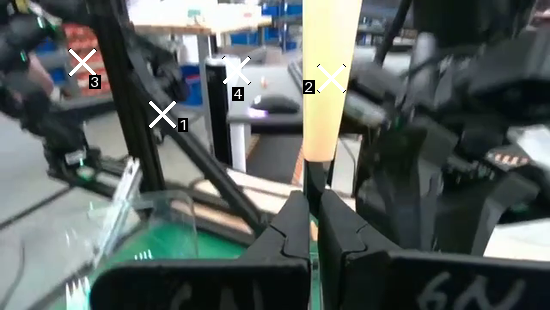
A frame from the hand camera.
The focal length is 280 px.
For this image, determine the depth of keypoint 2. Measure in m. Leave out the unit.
0.083
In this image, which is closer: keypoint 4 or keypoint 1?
keypoint 1
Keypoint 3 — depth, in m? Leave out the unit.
2.676
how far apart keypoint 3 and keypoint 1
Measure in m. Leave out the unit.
3.059
